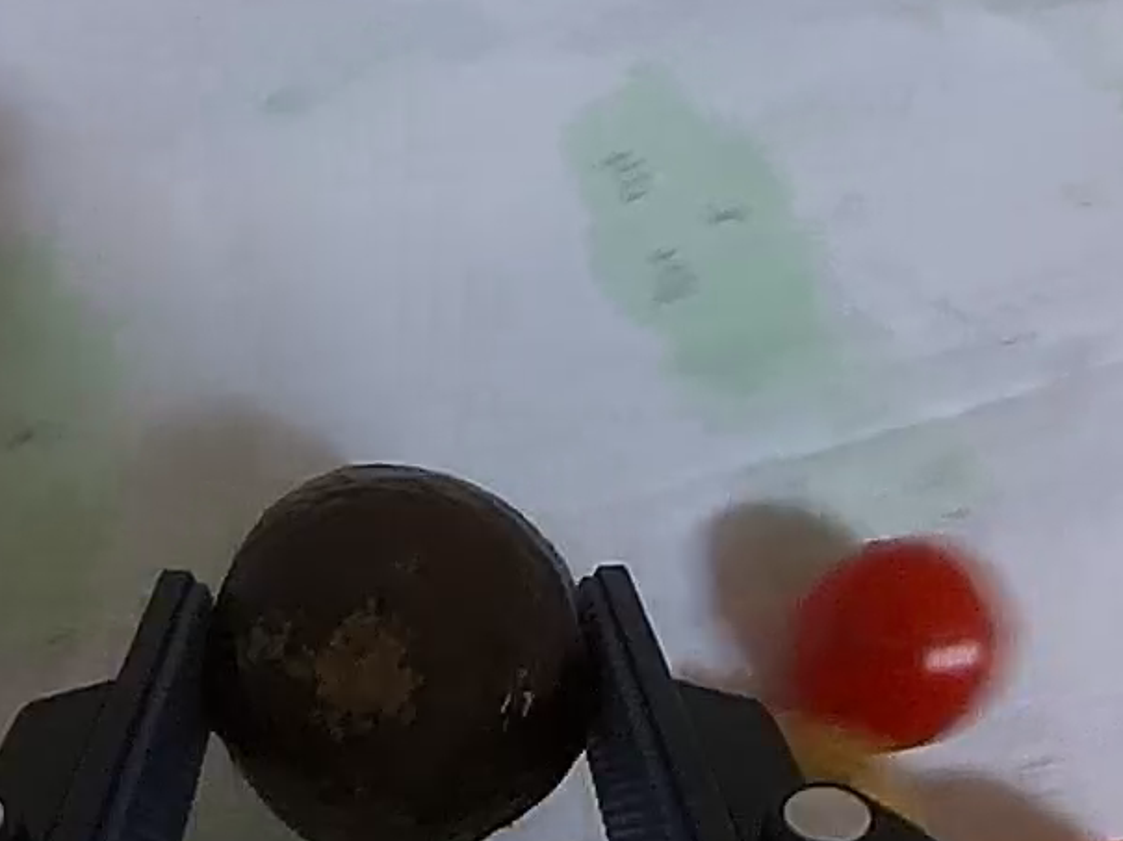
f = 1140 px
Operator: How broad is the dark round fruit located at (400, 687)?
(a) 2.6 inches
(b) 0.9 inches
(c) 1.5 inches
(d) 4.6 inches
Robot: c
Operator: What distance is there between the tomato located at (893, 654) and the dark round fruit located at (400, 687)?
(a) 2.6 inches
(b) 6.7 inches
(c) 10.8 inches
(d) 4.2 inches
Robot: a
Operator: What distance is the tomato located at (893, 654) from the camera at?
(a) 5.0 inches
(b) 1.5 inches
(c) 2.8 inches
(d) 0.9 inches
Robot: a
